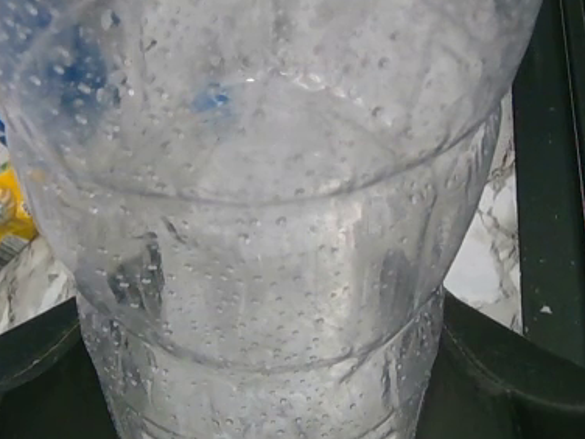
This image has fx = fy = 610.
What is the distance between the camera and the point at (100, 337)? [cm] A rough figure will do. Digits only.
8
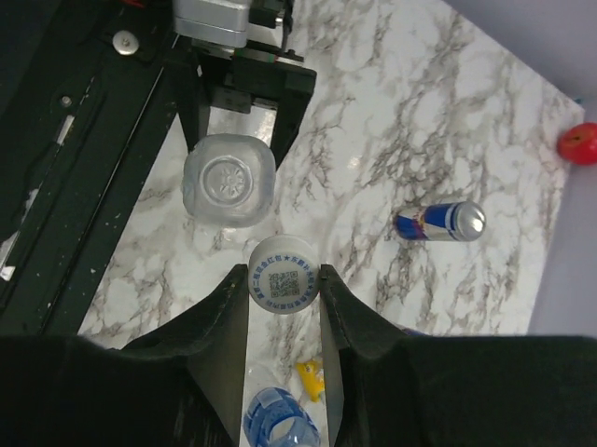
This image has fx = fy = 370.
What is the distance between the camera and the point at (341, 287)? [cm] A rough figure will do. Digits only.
12
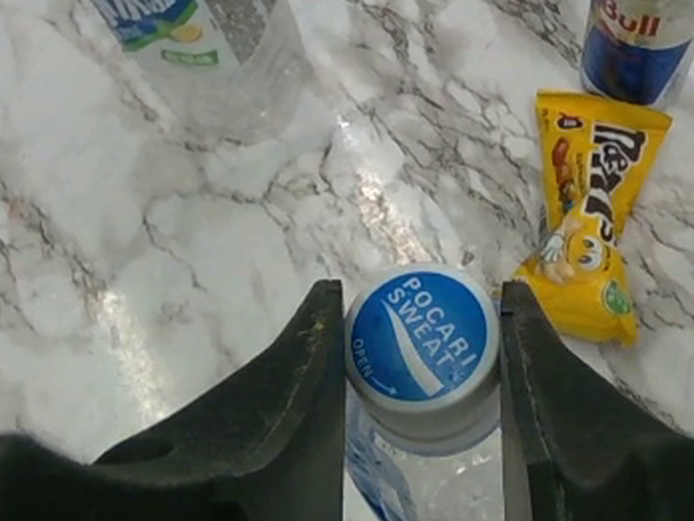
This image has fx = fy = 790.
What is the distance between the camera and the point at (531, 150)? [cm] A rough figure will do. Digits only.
38
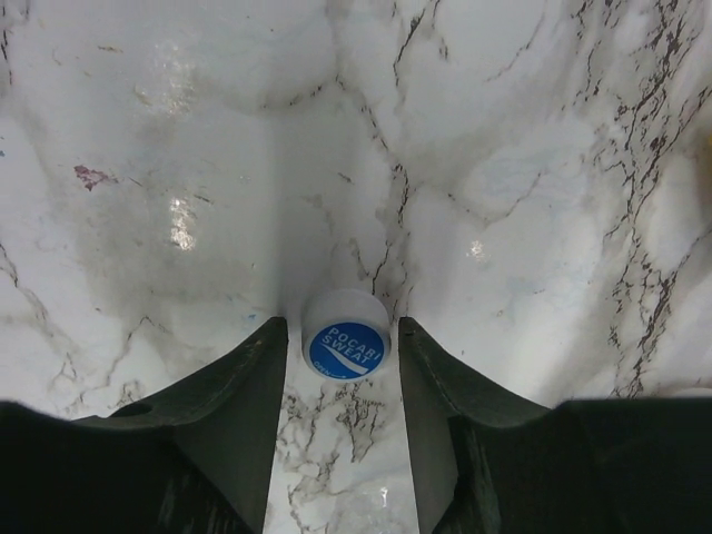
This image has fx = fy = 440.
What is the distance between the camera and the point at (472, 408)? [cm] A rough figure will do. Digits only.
7
